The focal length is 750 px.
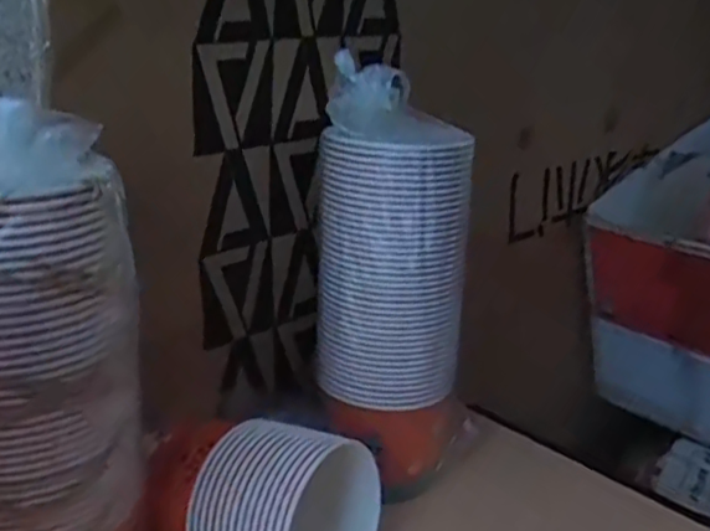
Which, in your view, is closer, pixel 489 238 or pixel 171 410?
pixel 171 410

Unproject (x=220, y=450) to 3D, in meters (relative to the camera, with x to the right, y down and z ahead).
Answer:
(-0.123, 0.170, 0.683)

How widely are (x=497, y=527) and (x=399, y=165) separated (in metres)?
0.401

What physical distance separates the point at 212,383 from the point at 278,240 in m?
0.183

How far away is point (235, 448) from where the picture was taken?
67.8cm

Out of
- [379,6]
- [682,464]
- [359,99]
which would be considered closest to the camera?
[359,99]

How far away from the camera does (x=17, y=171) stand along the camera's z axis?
1.655ft

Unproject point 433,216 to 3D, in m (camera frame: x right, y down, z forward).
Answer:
(0.082, -0.051, 0.781)

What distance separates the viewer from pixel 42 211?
0.497m

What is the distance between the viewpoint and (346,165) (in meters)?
0.793

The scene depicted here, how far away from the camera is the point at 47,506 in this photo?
0.573 metres

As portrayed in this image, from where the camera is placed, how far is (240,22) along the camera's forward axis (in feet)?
2.413

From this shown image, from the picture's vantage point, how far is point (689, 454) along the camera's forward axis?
1.329m

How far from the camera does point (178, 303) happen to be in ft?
2.723

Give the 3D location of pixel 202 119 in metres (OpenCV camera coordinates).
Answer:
(-0.154, -0.148, 0.758)

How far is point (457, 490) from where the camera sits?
2.681ft

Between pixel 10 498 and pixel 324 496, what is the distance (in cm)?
29.2

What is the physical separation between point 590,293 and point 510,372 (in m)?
0.273

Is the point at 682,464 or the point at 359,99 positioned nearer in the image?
the point at 359,99

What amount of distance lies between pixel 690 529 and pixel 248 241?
0.621 meters

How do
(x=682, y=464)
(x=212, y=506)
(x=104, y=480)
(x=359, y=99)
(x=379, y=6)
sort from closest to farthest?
1. (x=104, y=480)
2. (x=212, y=506)
3. (x=359, y=99)
4. (x=379, y=6)
5. (x=682, y=464)

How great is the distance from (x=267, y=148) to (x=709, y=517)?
0.954 m
